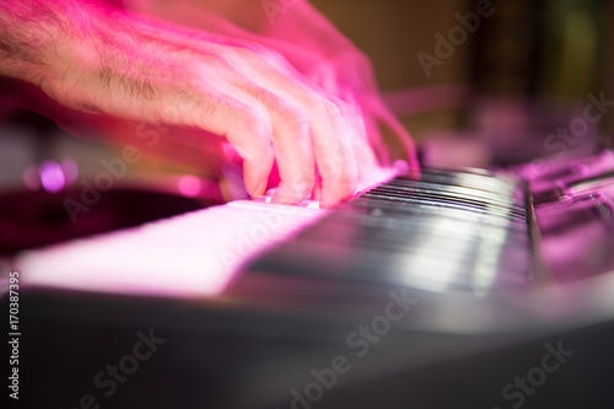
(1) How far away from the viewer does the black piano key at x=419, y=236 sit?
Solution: Approx. 29.6 cm
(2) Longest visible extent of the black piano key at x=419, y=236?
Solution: Approx. 9.0 cm
